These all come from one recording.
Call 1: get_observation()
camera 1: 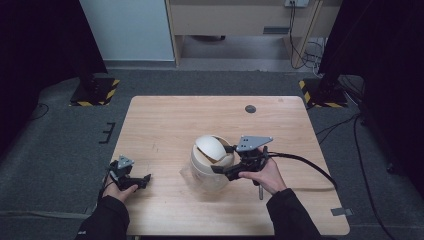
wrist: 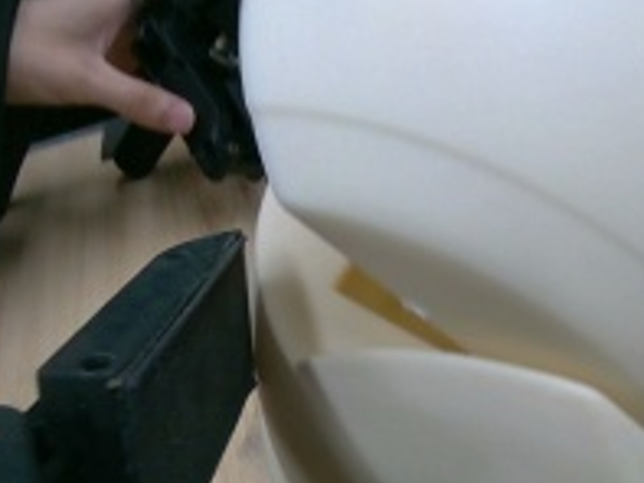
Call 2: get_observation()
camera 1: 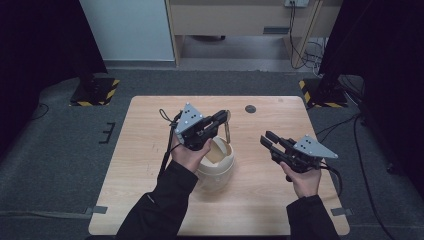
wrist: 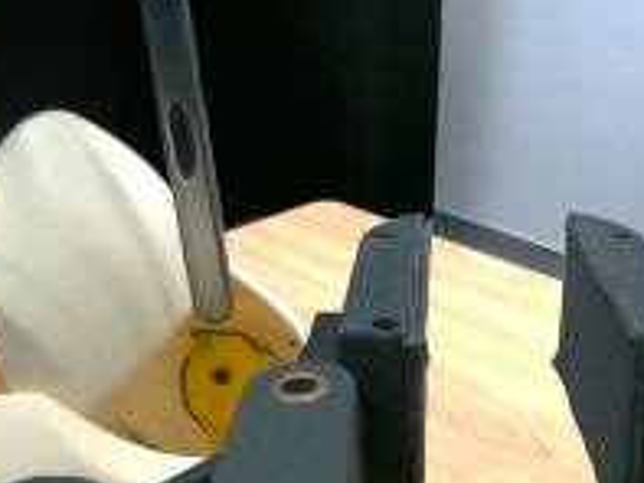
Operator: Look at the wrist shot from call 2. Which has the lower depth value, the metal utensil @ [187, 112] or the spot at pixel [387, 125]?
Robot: The metal utensil @ [187, 112].
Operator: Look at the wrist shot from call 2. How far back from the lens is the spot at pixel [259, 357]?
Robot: Roughly 29.0 cm.
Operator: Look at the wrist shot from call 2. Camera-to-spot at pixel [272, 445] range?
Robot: 6.2 cm.
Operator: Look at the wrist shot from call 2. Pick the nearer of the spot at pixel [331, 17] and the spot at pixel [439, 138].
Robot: The spot at pixel [331, 17] is in front.
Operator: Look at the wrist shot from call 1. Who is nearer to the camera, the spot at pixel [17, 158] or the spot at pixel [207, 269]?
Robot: It's the spot at pixel [207, 269].
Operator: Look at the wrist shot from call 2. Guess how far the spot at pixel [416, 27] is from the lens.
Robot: About 159.1 cm.
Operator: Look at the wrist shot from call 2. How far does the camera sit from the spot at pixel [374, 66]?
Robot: The spot at pixel [374, 66] sits about 165.3 cm away.
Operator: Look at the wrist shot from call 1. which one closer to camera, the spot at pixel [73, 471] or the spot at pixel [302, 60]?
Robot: The closer one is the spot at pixel [73, 471].
